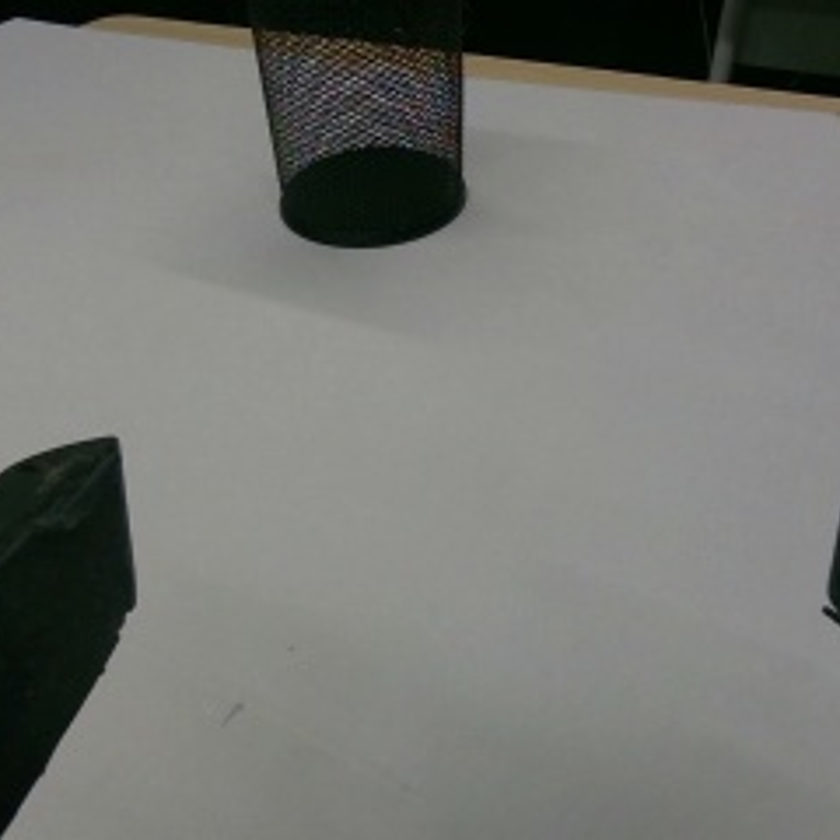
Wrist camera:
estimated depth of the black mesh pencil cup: 10.7 inches
